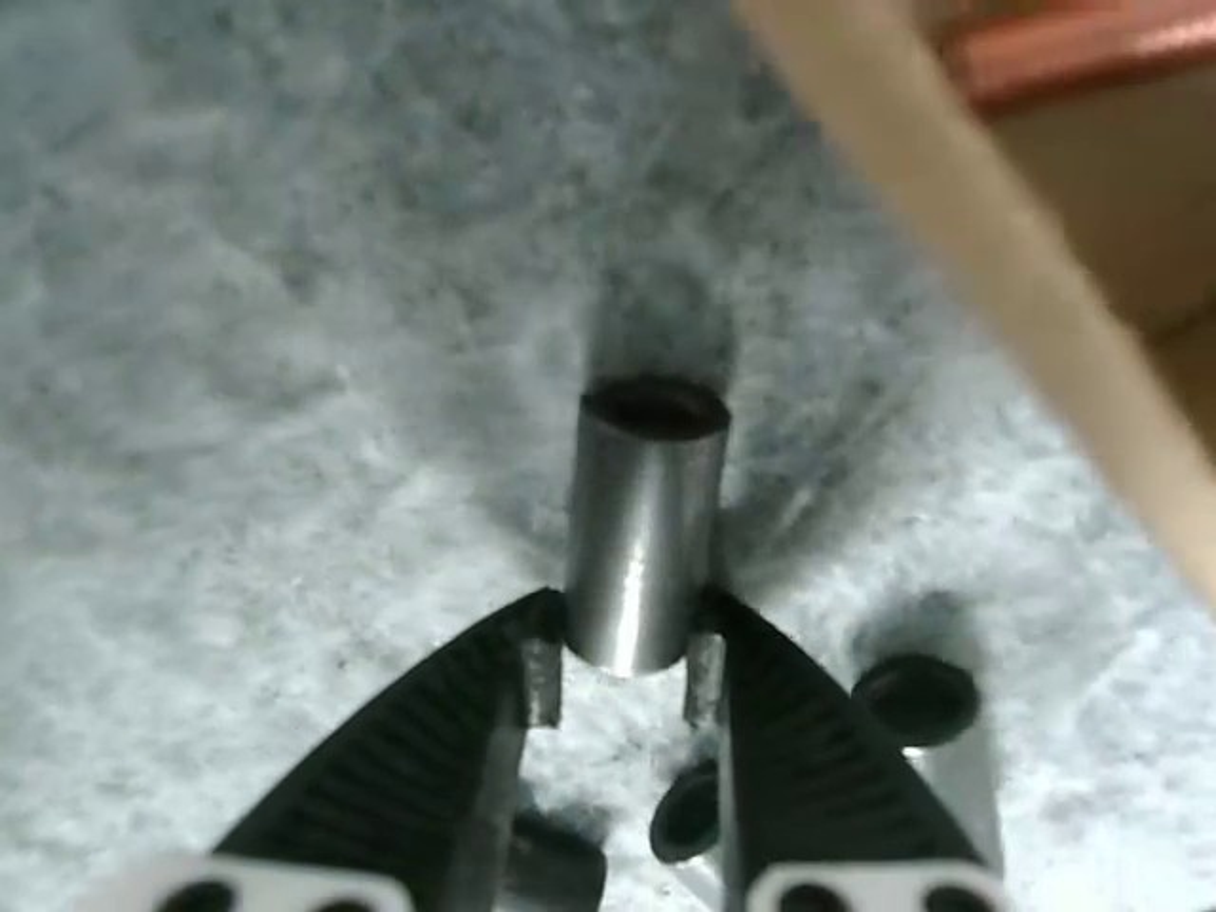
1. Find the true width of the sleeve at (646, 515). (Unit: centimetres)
Approx. 1.8 centimetres.
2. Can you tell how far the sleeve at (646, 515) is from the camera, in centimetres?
Approx. 9.8 centimetres.
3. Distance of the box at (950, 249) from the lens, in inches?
Approx. 2.0 inches.
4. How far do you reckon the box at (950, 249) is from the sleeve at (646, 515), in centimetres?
Approx. 5.4 centimetres.
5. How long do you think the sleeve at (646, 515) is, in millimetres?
Approx. 38 millimetres.
